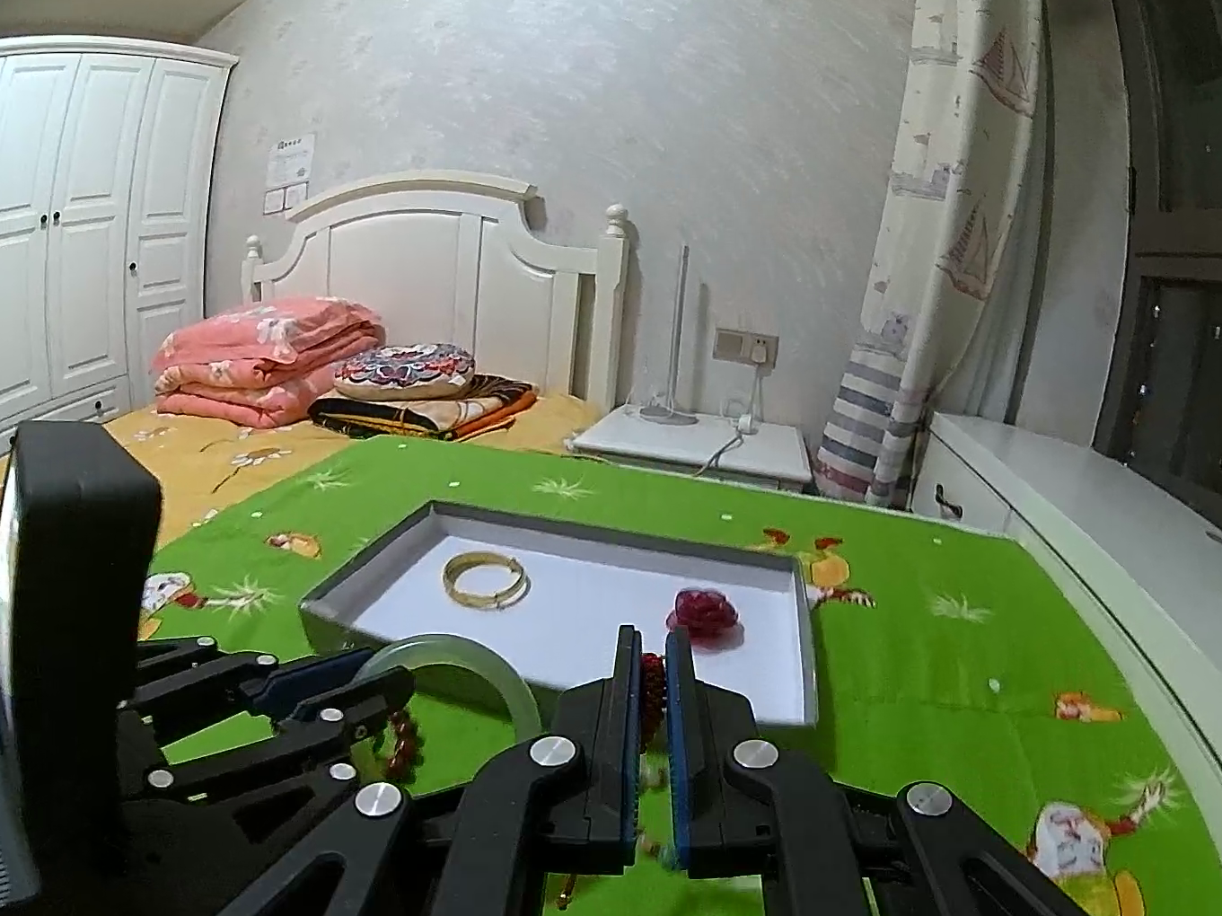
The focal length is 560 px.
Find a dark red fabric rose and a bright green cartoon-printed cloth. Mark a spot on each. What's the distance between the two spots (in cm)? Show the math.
Dark red fabric rose: at (703, 611), depth ≈ 33.7 cm
Bright green cartoon-printed cloth: at (958, 671), depth ≈ 32.7 cm
Gap across the image ≈ 18.5 cm
Depth gap = 33.7 − 32.7 = 1.0 cm
Total distance = √(gap across the image² + depth gap²) = √(18.5² + 1.0²) = 18.5 cm
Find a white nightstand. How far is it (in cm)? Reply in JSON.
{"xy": [773, 461], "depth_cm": 121.0}
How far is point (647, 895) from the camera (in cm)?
18.5
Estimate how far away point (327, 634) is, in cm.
27.7
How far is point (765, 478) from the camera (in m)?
1.176
